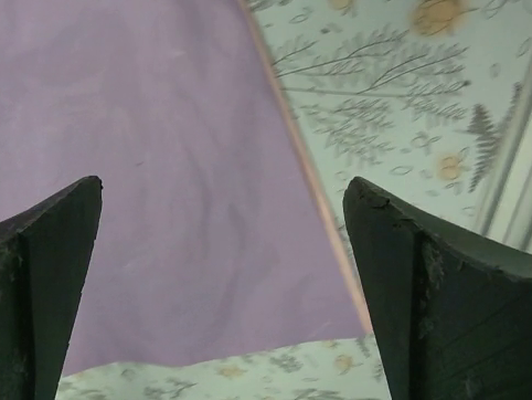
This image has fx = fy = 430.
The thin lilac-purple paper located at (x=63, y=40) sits 16 centimeters from the gripper's fingertips.
